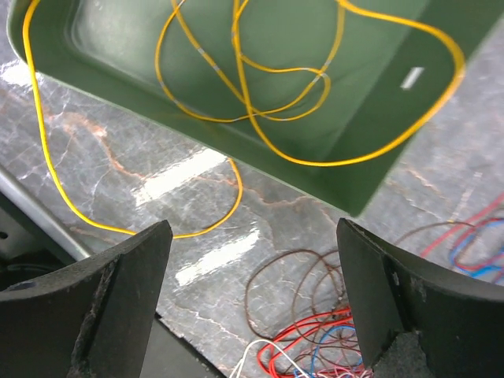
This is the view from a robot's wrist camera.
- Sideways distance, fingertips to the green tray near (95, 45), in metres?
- 0.091 m to the left
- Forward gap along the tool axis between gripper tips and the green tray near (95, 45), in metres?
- 0.097 m
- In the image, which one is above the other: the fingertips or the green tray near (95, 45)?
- the green tray near (95, 45)
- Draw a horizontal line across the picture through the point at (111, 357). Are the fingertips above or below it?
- above
